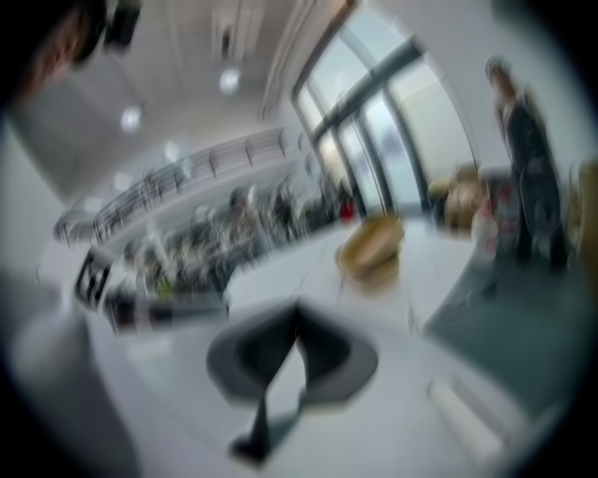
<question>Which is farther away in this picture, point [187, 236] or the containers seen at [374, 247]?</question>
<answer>point [187, 236]</answer>
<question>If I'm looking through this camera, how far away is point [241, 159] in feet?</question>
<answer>14.5 ft</answer>
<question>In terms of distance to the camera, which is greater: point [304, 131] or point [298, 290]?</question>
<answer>point [304, 131]</answer>
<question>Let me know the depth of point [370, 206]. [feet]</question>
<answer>10.6 ft</answer>
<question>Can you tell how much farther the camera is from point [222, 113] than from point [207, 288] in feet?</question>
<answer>6.5 ft</answer>
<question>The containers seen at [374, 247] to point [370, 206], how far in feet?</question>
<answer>11.0 ft</answer>
